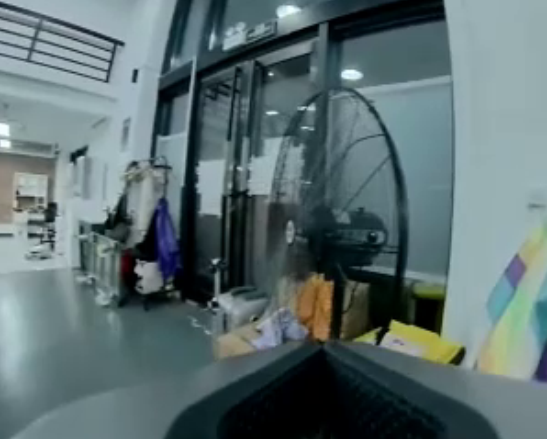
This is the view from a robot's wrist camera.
> Pixel <505, 52> closer than 0.4 metres to the lens? True or false?
False
> Pixel <401, 10> or pixel <107, 46>: which one is nearer the camera?
Pixel <401, 10>
> Assess if pixel <164, 296> is at a larger distance from the camera than pixel <516, 48>. True or false?
True
> farther from camera: pixel <397, 114> or pixel <94, 272>?
Pixel <94, 272>
